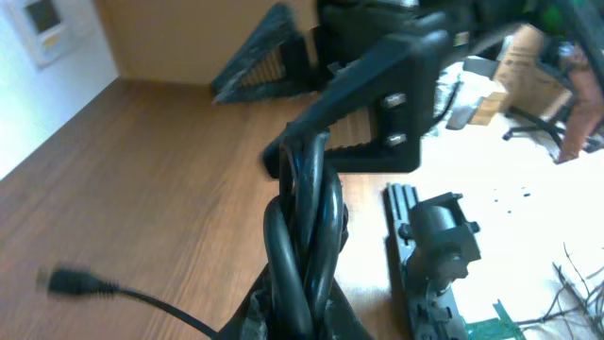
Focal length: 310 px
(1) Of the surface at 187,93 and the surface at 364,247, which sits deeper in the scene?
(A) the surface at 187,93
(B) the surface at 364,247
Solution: (A)
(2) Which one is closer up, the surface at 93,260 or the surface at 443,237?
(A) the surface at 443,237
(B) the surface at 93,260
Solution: (A)
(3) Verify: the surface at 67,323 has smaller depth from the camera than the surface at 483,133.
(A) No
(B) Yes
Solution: (B)
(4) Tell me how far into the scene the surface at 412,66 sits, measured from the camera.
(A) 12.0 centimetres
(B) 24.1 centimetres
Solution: (A)
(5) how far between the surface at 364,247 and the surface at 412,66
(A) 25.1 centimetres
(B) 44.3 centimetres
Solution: (B)
